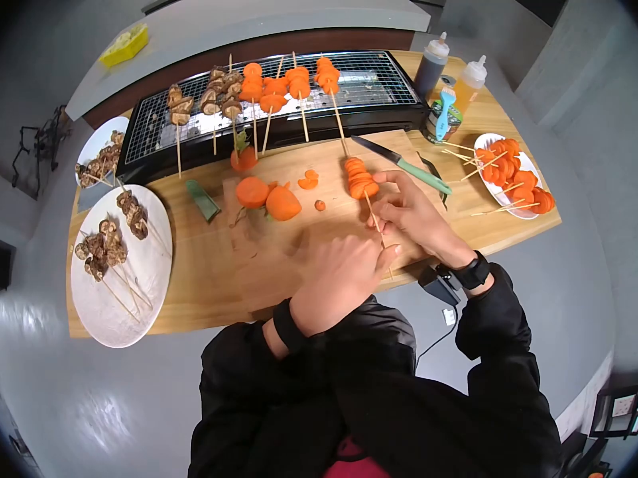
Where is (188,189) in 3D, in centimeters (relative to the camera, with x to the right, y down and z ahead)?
(-23.6, -8.8, 39.4)

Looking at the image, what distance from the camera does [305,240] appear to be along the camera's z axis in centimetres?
34.9

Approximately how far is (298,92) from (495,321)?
0.458 metres

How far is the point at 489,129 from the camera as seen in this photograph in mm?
434

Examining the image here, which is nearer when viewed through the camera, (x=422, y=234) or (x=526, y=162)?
(x=422, y=234)

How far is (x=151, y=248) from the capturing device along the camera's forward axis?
343 millimetres

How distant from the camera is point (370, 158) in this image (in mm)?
390

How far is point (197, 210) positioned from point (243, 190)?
0.349 feet

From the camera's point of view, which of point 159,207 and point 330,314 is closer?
point 330,314

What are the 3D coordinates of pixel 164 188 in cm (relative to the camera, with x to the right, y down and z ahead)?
(-30.1, -9.7, 40.3)

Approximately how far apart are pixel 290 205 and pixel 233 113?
0.634ft

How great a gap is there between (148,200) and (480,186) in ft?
2.070

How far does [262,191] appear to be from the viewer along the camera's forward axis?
341 millimetres

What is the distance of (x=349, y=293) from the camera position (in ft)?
0.784

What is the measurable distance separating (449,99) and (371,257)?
36.5 cm

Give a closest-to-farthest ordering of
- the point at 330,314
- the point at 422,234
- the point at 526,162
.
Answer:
the point at 330,314, the point at 422,234, the point at 526,162

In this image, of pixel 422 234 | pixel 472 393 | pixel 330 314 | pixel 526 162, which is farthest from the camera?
pixel 526 162

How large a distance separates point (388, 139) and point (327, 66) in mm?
176

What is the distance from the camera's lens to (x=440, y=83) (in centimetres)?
50.0

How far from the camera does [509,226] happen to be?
37.1 cm

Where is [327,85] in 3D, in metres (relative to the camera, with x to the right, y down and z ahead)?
(0.014, -0.260, 0.358)

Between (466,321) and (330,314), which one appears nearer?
(330,314)

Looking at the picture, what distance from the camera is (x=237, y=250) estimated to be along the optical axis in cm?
34.2
